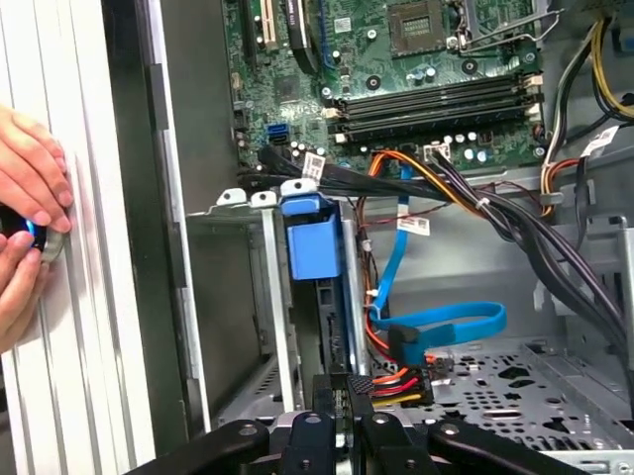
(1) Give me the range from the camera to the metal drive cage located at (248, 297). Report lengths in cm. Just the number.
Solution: 33.4
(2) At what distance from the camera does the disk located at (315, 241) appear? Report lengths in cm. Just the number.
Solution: 18.9
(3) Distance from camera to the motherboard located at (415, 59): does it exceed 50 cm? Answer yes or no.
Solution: No.
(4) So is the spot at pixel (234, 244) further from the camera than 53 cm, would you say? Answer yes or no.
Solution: No.
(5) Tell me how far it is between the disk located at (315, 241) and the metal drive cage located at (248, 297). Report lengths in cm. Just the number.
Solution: 16.3
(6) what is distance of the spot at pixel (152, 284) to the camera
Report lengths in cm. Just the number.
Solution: 18.5
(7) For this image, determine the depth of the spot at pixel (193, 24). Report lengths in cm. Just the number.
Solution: 26.8
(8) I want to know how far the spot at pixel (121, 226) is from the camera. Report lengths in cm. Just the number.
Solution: 38.3
